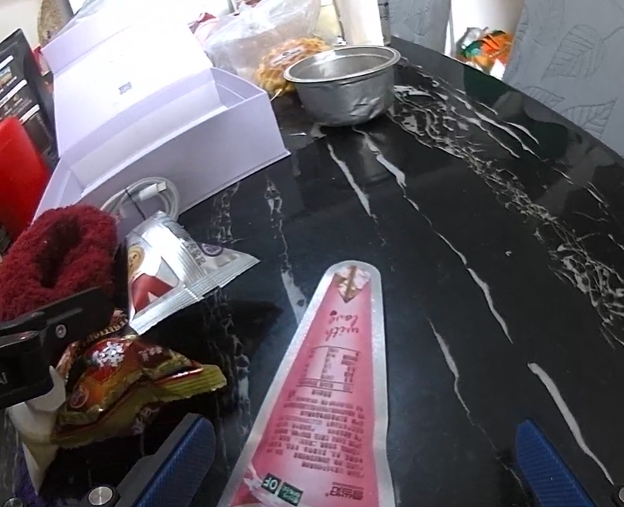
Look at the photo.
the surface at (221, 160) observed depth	10.6 in.
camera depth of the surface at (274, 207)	9.7 in.
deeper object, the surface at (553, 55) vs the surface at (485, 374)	The surface at (553, 55).
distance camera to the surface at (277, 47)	15.4 in.
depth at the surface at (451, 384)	5.2 in.
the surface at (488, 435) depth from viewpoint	4.4 in.
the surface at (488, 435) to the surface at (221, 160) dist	9.9 in.
